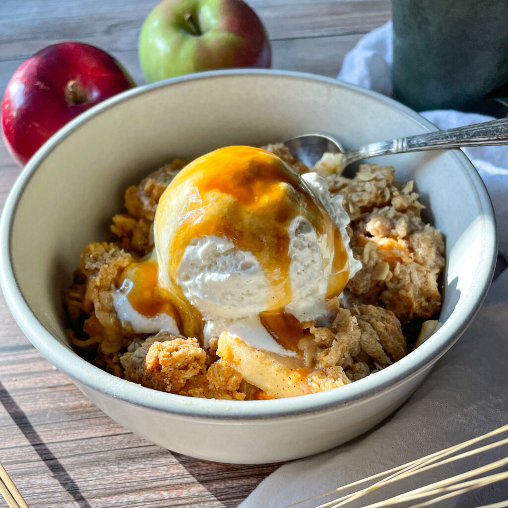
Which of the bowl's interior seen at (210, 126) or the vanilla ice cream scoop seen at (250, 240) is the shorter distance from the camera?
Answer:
the vanilla ice cream scoop
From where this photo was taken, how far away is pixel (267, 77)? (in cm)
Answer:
31.4 cm
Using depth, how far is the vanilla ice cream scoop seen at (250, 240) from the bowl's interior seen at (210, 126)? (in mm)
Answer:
93 mm
